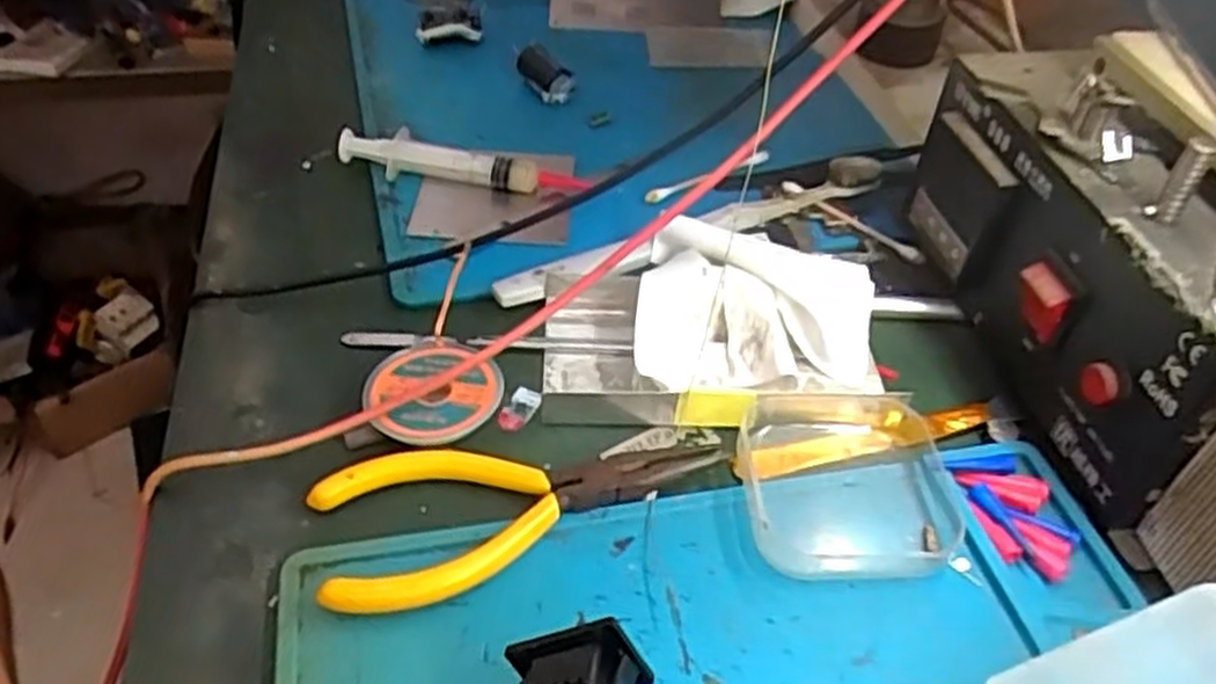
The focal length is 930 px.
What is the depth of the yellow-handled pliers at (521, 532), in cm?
29.1
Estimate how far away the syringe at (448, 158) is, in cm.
41.5
